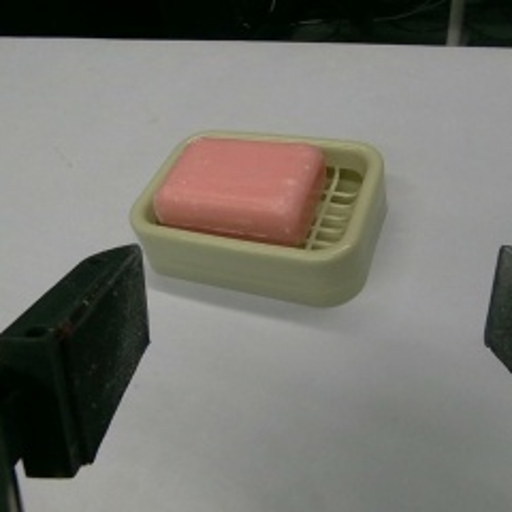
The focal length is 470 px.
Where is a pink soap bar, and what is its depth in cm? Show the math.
Location: (244, 186)
Endpoints: (161, 185), (319, 195)
Size in pixels = √((319 − 161)² + (195 − 185)²) = 158 px
True size ≈ 7.8 cm
Depth = focal length × true size ÷ size in pixels = 470 × 7.8 ÷ 158 = 23.2 cm
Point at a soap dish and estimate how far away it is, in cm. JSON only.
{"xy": [312, 274], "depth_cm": 20.5}
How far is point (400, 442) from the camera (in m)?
0.177
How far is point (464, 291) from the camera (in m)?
0.214
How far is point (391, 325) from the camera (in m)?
0.209
